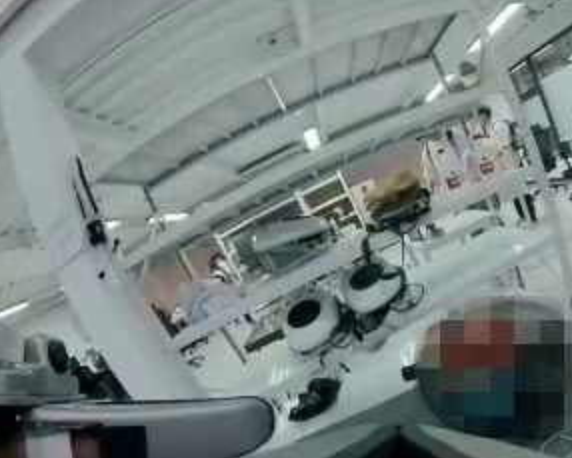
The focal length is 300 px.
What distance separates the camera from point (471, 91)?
109.7 centimetres

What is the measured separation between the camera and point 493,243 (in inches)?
55.01

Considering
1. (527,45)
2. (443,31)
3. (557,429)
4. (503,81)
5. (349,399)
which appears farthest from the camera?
(527,45)

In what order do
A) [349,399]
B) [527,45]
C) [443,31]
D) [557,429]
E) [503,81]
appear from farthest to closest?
[527,45], [349,399], [443,31], [503,81], [557,429]

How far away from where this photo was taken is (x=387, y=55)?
1.494 m

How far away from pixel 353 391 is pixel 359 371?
0.190 metres

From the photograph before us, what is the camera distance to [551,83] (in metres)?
3.960

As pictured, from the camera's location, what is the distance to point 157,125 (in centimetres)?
136.2

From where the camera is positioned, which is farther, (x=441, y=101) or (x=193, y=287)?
(x=193, y=287)

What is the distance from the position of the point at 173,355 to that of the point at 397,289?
114.3 centimetres

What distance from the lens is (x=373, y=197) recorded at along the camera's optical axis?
125.0 centimetres

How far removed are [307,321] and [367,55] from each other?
4.492 ft

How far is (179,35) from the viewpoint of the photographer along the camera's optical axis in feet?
7.151

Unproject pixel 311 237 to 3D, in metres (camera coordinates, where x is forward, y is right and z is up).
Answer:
(1.566, 0.124, -0.040)

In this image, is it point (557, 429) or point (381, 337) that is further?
point (381, 337)

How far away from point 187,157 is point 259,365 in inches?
50.00

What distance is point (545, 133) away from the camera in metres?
3.981

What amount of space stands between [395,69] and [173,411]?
2.007 metres

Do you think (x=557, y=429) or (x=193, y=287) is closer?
(x=557, y=429)

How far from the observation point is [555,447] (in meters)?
0.498

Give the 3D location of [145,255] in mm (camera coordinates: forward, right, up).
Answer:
(1400, -632, -102)

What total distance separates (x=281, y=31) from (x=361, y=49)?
1.547 metres

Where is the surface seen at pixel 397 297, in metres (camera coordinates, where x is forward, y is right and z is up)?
(1.267, 0.485, -0.304)
